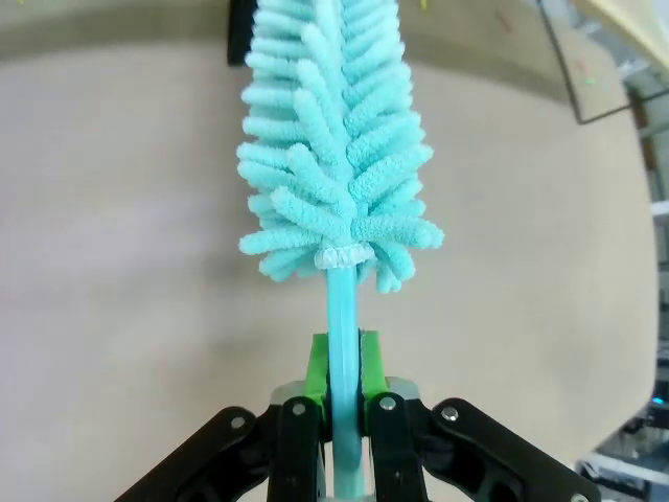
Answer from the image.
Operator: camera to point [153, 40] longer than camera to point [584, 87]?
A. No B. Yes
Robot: A.
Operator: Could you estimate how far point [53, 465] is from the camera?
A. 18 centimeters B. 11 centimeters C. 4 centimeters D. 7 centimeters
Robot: A.
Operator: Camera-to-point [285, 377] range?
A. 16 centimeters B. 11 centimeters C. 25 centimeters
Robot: C.
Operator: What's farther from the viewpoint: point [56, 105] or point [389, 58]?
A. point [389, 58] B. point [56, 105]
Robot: B.
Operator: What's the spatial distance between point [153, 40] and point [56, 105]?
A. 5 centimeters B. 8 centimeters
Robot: B.
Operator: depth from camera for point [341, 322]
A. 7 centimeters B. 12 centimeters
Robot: B.
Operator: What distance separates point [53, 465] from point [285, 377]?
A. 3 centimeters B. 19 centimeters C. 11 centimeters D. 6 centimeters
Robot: B.
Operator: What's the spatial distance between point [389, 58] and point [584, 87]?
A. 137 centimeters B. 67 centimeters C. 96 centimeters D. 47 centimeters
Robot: D.
